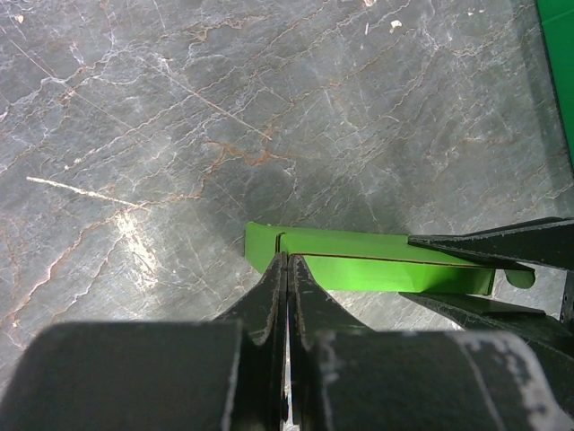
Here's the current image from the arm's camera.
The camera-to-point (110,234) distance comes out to 0.214 meters.
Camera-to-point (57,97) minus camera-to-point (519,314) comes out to 0.035 meters.
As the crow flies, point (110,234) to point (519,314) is 0.226 meters.
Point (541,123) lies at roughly 0.293 meters from the camera.
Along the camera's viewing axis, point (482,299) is 0.186 meters out.
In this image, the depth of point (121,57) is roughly 0.203 meters.
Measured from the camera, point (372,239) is 0.204 meters away.
